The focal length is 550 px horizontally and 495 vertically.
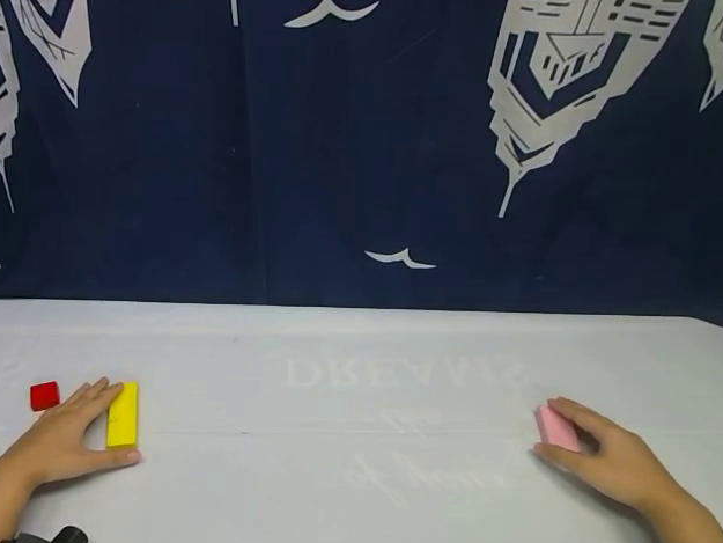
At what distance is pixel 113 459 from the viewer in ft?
1.605

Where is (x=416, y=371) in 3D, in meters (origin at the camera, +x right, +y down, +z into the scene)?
(0.063, 0.133, 0.674)

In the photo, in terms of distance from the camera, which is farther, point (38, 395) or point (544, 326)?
point (544, 326)

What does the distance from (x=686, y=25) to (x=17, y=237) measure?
0.693 metres

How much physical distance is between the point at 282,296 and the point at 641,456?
42.8 centimetres

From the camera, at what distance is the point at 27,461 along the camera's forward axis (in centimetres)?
42.4

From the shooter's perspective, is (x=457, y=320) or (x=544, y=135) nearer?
(x=544, y=135)

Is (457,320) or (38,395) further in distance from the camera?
(457,320)

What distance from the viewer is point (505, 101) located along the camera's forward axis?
22.55 inches

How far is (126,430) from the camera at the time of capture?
537mm

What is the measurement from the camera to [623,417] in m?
0.651

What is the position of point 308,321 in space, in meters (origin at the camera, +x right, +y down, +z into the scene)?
(-0.072, 0.075, 0.738)

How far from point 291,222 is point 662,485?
0.445 metres

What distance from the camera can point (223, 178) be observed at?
59.0 cm

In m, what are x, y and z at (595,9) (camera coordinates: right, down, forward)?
(0.179, -0.230, 0.511)

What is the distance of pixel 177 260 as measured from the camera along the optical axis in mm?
667

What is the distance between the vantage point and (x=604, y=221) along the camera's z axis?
0.671 m

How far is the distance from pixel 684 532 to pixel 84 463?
0.511 metres

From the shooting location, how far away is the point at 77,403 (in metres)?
0.523

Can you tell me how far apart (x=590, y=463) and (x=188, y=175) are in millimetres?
503

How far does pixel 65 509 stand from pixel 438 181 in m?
0.529
